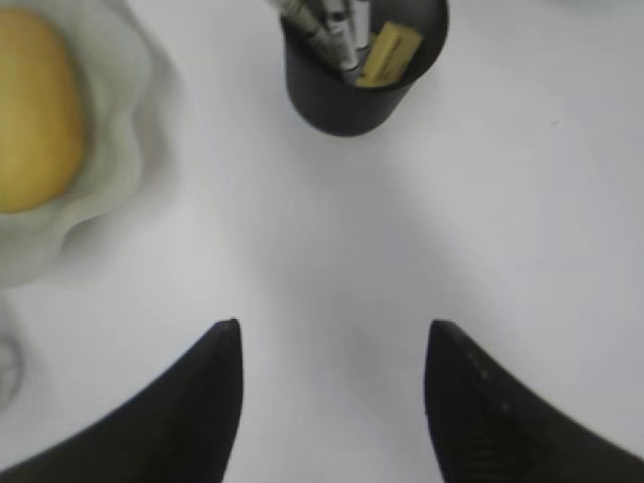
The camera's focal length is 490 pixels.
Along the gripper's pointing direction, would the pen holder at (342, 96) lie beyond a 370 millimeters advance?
No.

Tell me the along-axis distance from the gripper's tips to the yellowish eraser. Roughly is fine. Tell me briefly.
About 188 millimeters along the axis.

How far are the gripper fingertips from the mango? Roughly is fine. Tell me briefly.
About 241 millimeters.

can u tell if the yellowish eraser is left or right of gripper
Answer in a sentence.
It's right for the yellowish eraser.

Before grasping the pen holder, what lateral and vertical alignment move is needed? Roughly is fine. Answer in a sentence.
You'd go 7 millimeters to the right and 43 millimeters up.

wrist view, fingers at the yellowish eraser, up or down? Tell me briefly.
Up in the wrist-cam view.

